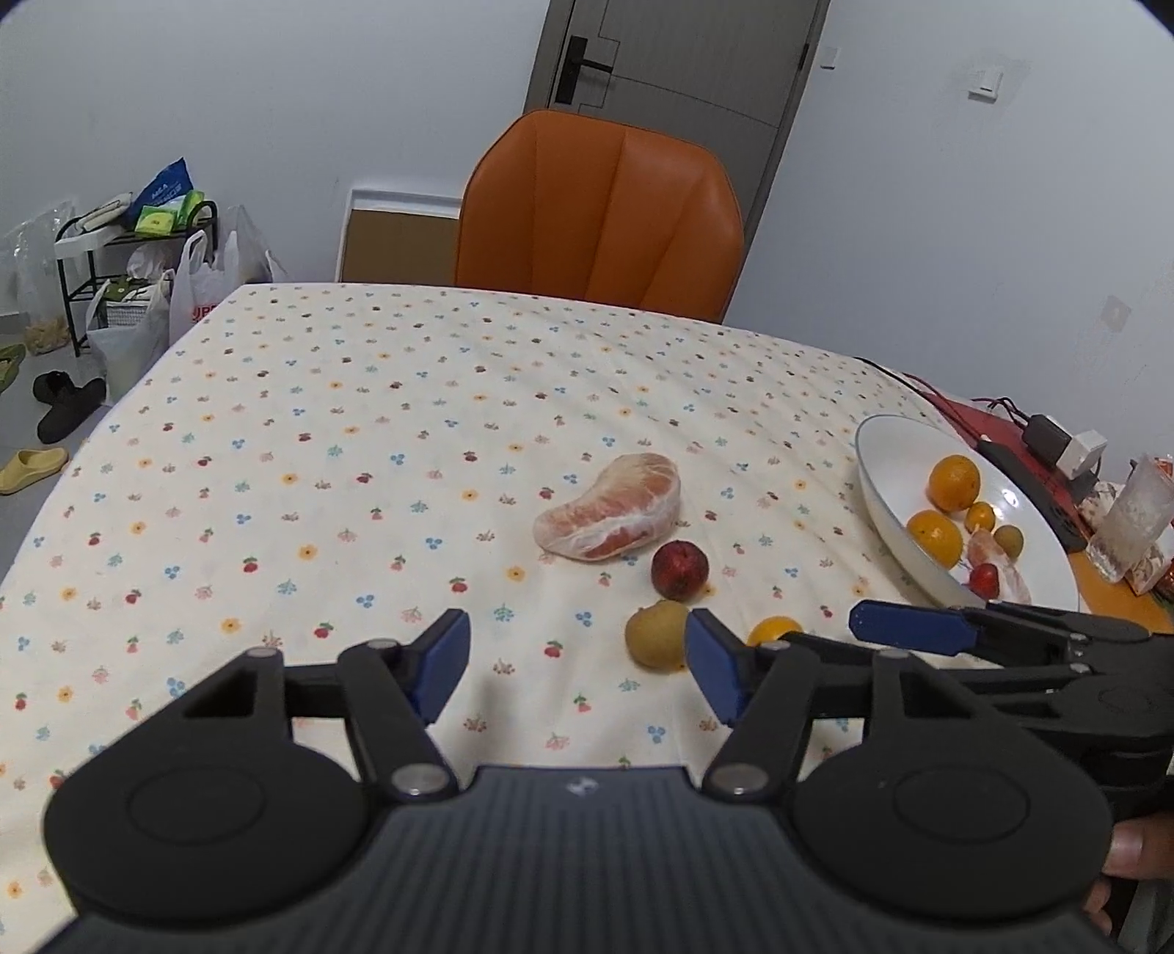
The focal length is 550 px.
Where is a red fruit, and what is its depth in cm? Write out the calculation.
Location: (679, 571)
Endpoints: (650, 571), (709, 571)
Apparent span = 709 - 650 = 59 px
Actual span ~ 2.6 cm
Distance = focal length * actual span / apparent span = 550 * 2.6 / 59 = 24.2 cm
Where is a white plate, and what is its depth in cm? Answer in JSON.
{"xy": [892, 470], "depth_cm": 34.8}
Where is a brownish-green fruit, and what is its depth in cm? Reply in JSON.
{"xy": [655, 635], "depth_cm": 19.5}
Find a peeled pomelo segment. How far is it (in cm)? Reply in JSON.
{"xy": [610, 507], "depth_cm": 24.8}
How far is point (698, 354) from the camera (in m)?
0.446
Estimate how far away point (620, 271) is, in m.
0.926
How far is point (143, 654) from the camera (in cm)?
14.9
